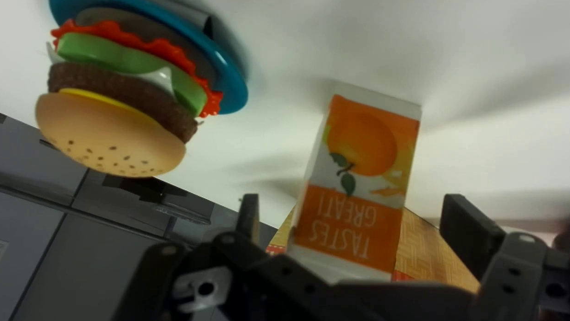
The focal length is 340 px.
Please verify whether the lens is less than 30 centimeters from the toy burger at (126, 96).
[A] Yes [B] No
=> A
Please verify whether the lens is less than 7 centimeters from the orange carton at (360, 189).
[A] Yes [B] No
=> B
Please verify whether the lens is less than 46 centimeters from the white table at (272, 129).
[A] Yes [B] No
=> A
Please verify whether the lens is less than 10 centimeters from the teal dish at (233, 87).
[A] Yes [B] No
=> B
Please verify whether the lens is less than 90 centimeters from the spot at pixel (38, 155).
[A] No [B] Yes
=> A
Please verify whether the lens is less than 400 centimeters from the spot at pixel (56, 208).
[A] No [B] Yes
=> B
